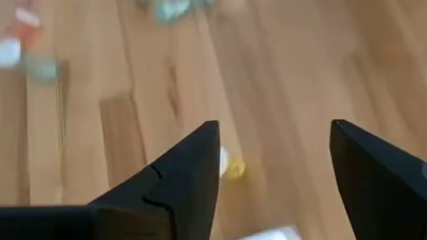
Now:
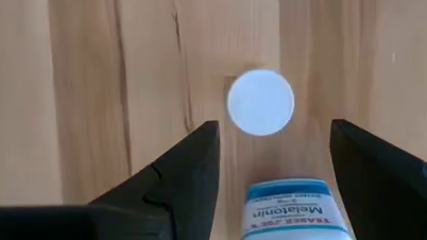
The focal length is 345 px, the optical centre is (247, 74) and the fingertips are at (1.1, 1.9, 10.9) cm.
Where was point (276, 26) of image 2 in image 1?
[234, 131]
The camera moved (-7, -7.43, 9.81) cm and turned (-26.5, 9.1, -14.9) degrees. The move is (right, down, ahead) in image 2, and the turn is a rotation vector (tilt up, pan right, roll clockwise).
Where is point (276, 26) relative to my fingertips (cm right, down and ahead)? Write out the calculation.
In image 1: (234, 131)
Lens distortion: small
Without the rotation = (234, 131) rotated by (26.5, -9.1, 14.9) degrees = (183, -45)
Disparity in x = 183 - 276 = -93 px
Pixels from centre = 183 - 247 = -64 px
Depth = (focal length * move right - pixels from centre * move ahead) / disparity = (345 * (-7) - (-64) * 9.81) / (-93) = (-2415 - (-627.84)) / (-93) = -1787.16 / (-93) = 19.2 cm
Right of the camera = (x - centre x) * depth / focal length = (276 - 247) * 19.2 / 345 = 1.6 cm
Down from the camera = (y - centre y) * depth / focal length = (26 - 74) * 19.2 / 345 = -2.7 cm
From the fingertips = (right, down, depth) - fingertips = (1.6, -2.7, 19.2) - (1.1, 1.9, 10.9) = (0.5, -4.6, 8.3) cm
If I closed now, would that point be between the fingertips? no
